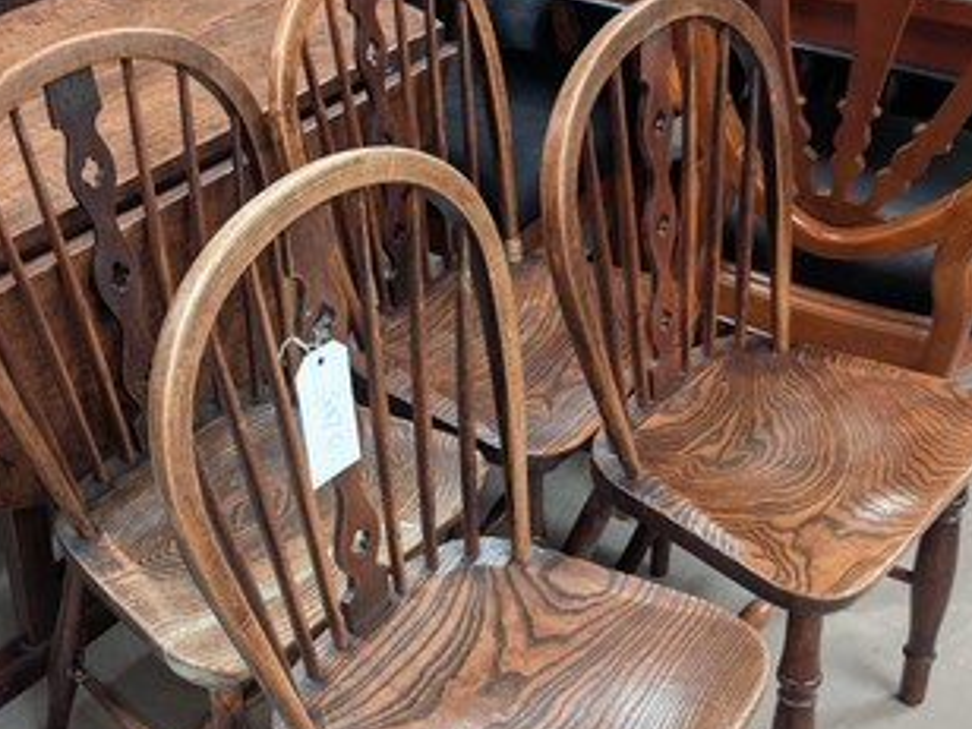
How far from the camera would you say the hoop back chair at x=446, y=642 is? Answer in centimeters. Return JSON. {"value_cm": 195}
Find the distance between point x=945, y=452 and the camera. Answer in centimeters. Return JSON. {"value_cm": 213}
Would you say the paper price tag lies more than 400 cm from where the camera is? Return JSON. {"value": false}
